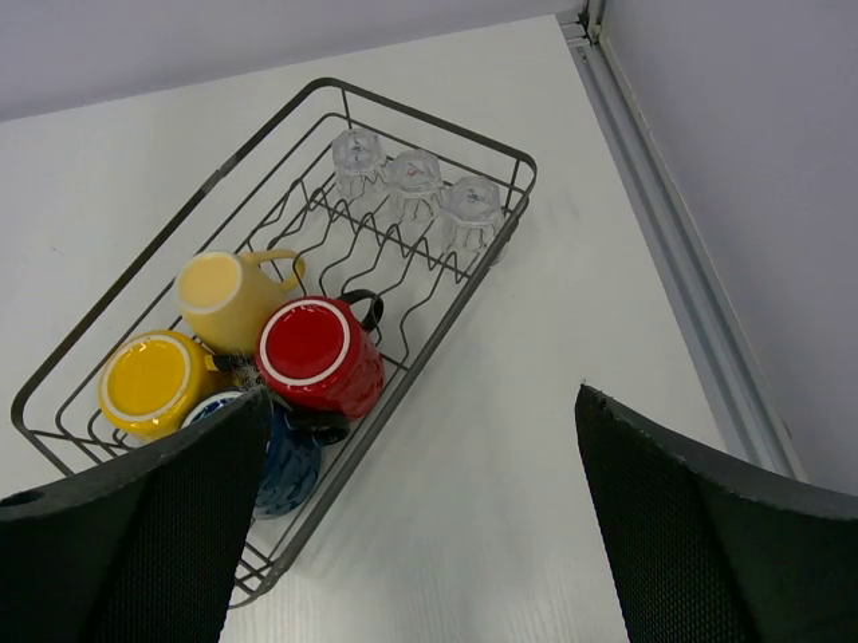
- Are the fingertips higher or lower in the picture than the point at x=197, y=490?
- Higher
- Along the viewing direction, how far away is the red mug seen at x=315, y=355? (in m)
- 0.385 metres
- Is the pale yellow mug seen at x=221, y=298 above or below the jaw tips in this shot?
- Above
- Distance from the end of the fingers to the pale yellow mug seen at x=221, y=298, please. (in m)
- 0.292 metres
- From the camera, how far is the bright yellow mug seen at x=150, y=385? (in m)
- 0.389 metres
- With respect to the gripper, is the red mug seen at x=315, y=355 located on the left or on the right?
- Left
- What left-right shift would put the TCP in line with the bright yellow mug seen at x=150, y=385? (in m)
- Left 0.203 metres
